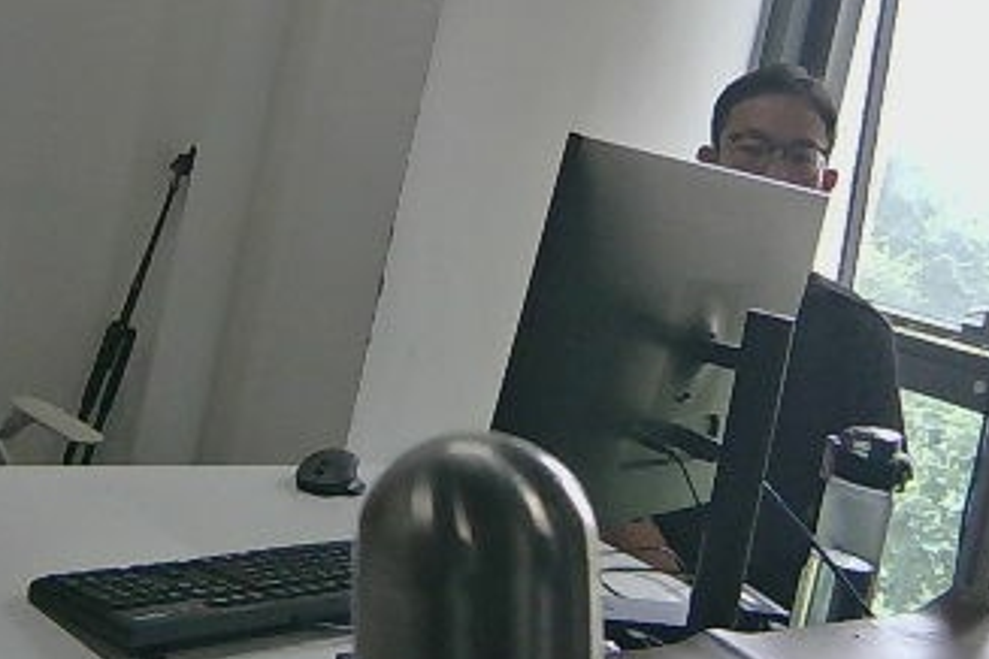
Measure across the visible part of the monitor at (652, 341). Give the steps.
True size: about 32.1 cm
Opposite edges: (604, 527), (698, 164)
Size in the image = sqrt((698 - 604)^2 + (527 - 164)^2) = 375 px
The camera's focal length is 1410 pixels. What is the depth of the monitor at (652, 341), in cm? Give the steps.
Distance = focal length * true size / size in the image = 1410 * 32.1 / 375 = 120.7 cm
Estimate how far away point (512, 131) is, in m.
2.620
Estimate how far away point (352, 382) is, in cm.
248.1
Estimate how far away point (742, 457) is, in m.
1.216
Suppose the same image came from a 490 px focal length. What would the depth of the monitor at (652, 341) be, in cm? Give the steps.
Distance = focal length * true size / size in the image = 490 * 32.1 / 375 = 41.9 cm
